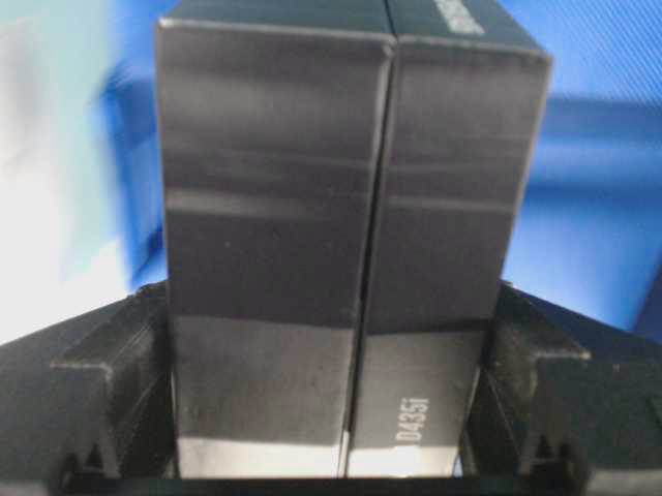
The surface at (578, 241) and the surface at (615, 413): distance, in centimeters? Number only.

17.9

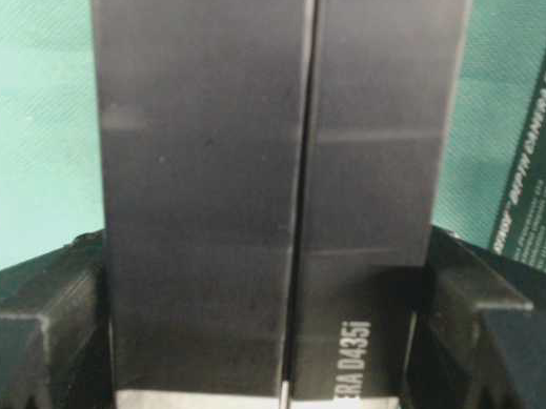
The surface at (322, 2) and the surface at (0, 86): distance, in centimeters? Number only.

16.1

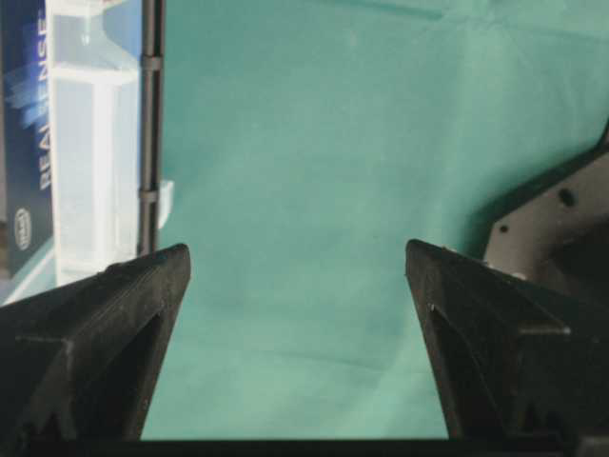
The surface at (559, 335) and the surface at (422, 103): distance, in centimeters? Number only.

29.4

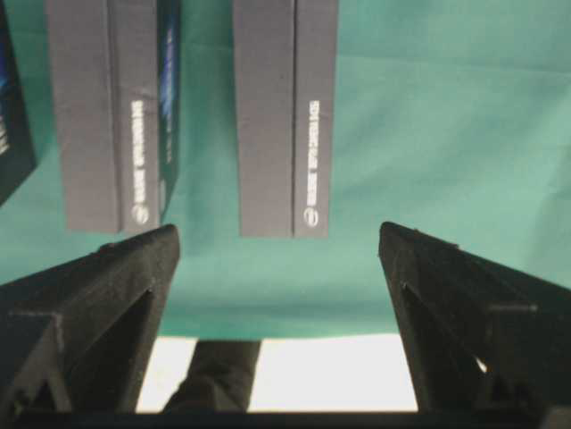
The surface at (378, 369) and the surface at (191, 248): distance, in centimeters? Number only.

116.1

